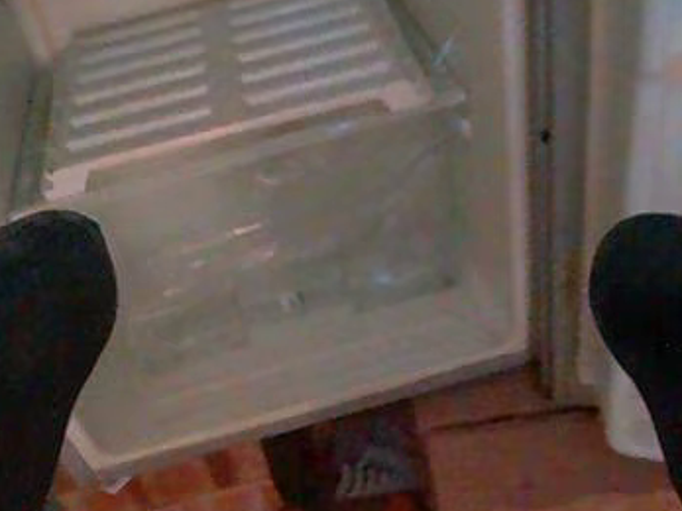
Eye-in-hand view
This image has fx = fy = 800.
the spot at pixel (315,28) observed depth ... 67.7 cm
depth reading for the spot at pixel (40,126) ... 66.4 cm
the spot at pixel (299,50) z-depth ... 65.3 cm
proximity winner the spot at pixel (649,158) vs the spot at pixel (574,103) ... the spot at pixel (649,158)
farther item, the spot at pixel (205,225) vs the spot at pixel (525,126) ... the spot at pixel (205,225)
